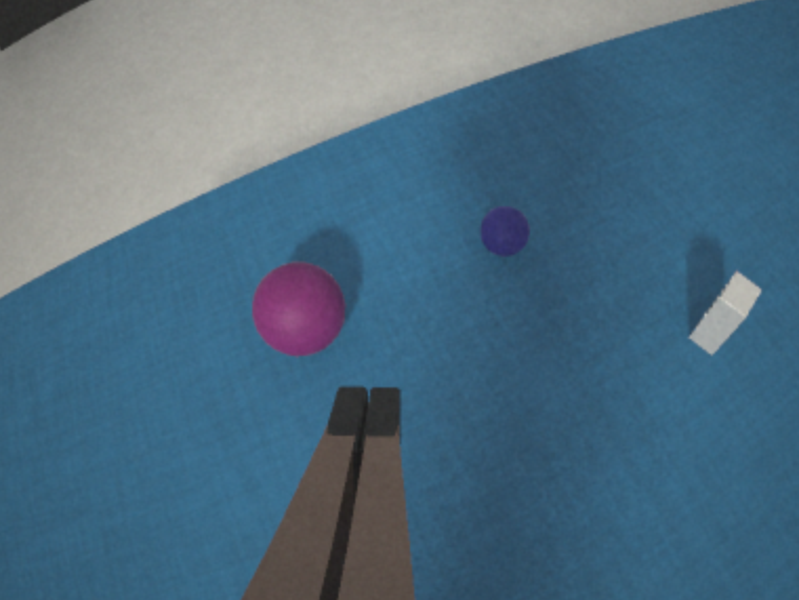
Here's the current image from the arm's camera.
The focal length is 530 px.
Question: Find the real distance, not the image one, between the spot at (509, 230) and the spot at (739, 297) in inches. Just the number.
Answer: 5.7

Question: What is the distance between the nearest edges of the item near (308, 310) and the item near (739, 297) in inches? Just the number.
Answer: 8.5

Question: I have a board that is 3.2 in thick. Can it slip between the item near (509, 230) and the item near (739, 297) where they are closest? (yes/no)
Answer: yes

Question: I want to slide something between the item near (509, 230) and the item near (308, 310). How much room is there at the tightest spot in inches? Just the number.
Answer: 3.8

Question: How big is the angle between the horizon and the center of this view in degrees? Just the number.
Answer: 60

